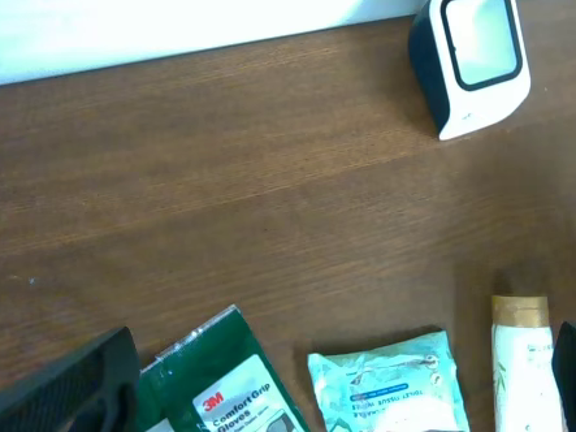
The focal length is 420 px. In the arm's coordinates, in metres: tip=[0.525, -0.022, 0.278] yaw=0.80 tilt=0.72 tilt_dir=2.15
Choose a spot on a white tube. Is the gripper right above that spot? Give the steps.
White tube: at (527, 400)
Going straight down, the gripper lands at: (287, 313)
Gap right in the image ≈ 0.203 m
Gap up in the image ≈ -0.070 m
Image right, in the arm's axes = (cos(yaw), sin(yaw)) = (cos(0.80), sin(0.80)) = (0.697, 0.717)
Image up, in the arm's axes = (-sin(yaw), cos(yaw)) = (-0.717, 0.697)
Move = gap right × image right + gap up × image up = 0.203 × (0.697, 0.717) + (-0.070) × (-0.717, 0.697) = (0.192, 0.097) m
New position = tip + move = (0.525, -0.022) + (0.192, 0.097) = (0.717, 0.075) m
Length of the move = √(0.192² + 0.097²) = 0.215 m
Lined up (within 0.02 m)? 0.215 ≥ 0.02, so no
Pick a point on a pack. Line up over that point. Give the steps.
Pack: at (386, 388)
Going straight down, the gripper lands at: (287, 313)
Gap right in the image ≈ 0.081 m
Gap up in the image ≈ -0.058 m
Image right, in the arm's axes = (cos(yaw), sin(yaw)) = (cos(0.80), sin(0.80)) = (0.697, 0.717)
Image up, in the arm's axes = (-sin(yaw), cos(yaw)) = (-0.717, 0.697)
Move = gap right × image right + gap up × image up = 0.081 × (0.697, 0.717) + (-0.058) × (-0.717, 0.697) = (0.098, 0.018) m
New position = tip + move = (0.525, -0.022) + (0.098, 0.018) = (0.623, -0.004) m
Length of the move = √(0.098² + 0.018²) = 0.100 m
Lined up before the move (within 0.02 m)? 0.100 ≥ 0.02, so no
